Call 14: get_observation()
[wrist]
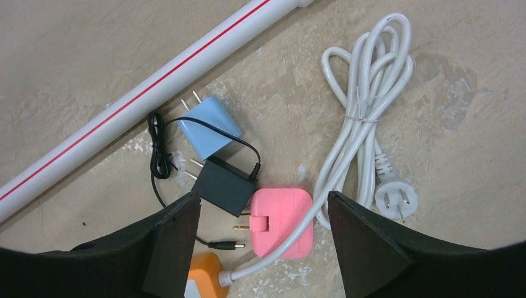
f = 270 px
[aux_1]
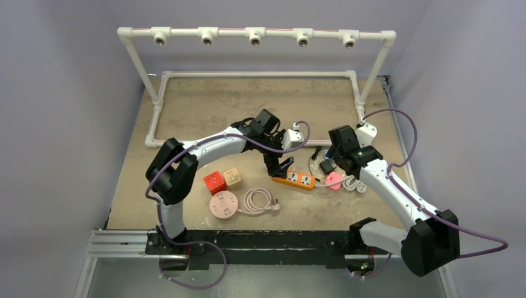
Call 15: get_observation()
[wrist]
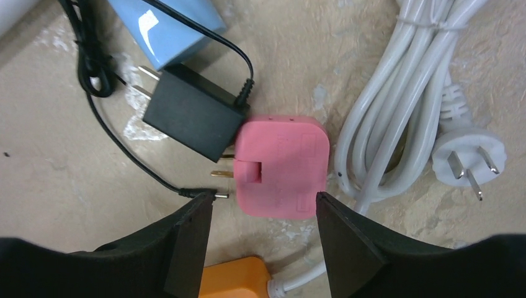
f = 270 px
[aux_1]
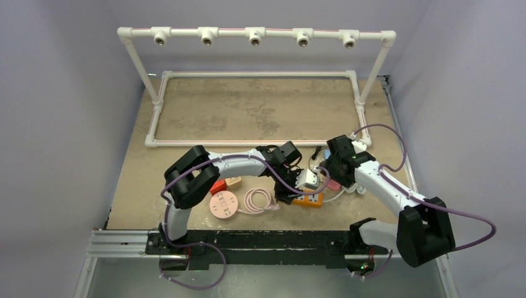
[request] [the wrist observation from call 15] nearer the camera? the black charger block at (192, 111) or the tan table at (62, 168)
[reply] The black charger block
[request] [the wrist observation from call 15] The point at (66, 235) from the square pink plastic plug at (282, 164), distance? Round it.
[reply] Approximately 0.19 m
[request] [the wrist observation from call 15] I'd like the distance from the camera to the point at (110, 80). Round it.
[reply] Approximately 0.16 m
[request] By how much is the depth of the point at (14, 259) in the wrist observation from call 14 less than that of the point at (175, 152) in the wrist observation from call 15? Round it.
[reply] 0.14 m
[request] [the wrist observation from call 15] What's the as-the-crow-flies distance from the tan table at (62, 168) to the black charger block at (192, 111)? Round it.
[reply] Approximately 0.12 m
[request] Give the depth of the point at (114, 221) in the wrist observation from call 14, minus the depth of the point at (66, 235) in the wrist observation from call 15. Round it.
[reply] 0.05 m
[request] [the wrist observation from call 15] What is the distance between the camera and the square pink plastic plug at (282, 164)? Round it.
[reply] Approximately 0.16 m
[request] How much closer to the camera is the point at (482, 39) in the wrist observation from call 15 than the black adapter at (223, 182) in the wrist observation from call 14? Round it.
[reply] 0.09 m
